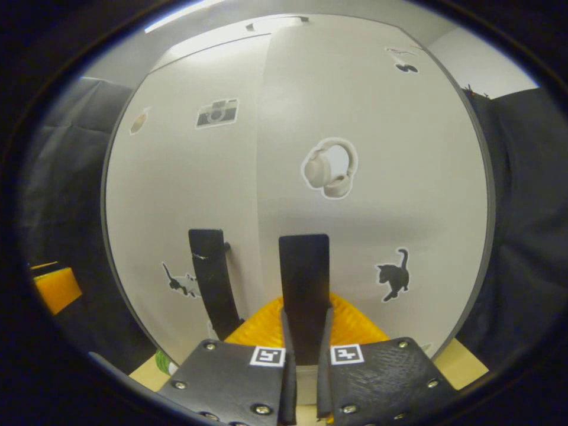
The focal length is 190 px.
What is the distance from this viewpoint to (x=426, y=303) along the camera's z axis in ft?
0.435

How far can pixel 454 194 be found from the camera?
0.419 feet

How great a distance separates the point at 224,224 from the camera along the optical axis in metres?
0.159

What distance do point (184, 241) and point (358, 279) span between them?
166 millimetres

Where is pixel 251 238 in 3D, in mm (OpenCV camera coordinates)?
(-28, 24, 157)

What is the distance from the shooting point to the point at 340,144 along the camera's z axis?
145mm

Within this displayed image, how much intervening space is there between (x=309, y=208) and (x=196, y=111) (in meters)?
0.171

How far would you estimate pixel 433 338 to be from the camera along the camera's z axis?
0.421 ft

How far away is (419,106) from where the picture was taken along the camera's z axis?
0.429 ft

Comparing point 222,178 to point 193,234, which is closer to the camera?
point 193,234

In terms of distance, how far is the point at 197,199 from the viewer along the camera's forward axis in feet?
0.533

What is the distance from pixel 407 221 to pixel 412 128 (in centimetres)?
10.3

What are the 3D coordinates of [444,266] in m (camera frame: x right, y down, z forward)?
(0.157, 0.060, 0.130)

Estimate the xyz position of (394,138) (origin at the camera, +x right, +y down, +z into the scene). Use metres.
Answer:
(0.097, -0.078, 0.137)

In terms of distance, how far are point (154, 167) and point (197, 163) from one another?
2.53 inches

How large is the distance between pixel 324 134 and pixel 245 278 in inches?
6.26

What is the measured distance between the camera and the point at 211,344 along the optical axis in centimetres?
6.5

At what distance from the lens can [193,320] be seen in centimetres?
17.0

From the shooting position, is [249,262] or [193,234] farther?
[249,262]

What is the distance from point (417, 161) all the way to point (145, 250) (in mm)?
302

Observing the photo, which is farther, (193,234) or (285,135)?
(285,135)
